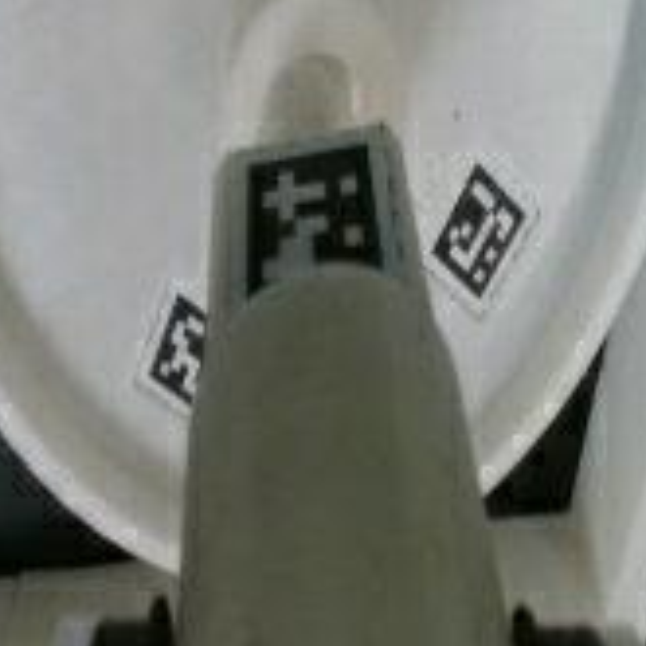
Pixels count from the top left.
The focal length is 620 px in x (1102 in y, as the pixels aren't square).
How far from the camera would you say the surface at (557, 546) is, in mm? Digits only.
236

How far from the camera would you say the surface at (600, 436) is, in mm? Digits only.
224

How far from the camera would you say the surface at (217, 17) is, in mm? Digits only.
164

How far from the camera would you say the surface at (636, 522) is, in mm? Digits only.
209

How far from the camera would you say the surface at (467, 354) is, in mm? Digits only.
215

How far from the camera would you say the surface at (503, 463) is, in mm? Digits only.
217

